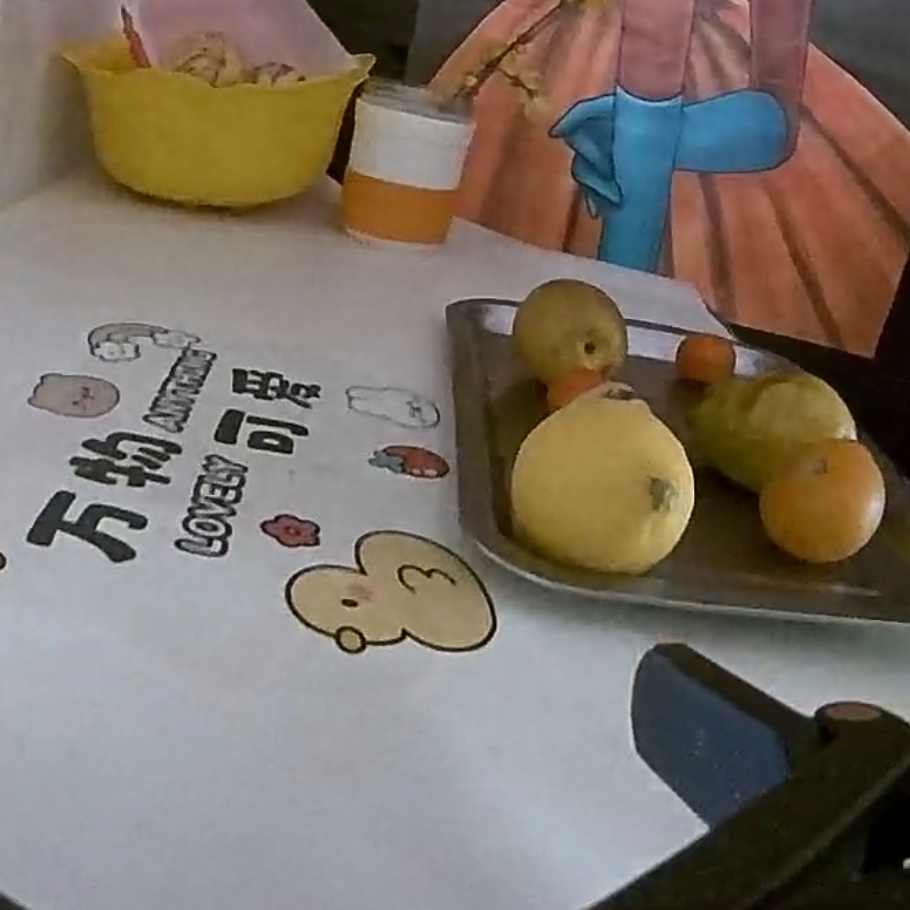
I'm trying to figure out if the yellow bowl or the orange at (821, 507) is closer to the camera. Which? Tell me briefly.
the orange
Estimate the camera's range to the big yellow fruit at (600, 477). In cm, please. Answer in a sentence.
It's 28.1cm away.
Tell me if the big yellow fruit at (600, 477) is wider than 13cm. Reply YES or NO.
NO
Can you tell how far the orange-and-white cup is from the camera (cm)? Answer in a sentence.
That's 64.4cm.
